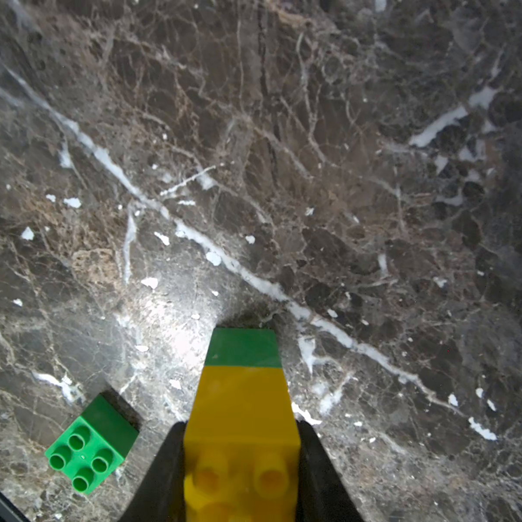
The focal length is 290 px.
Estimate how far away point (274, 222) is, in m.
0.14
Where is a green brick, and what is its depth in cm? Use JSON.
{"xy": [100, 436], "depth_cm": 15.1}
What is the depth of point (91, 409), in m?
0.16
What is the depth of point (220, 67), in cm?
13.6
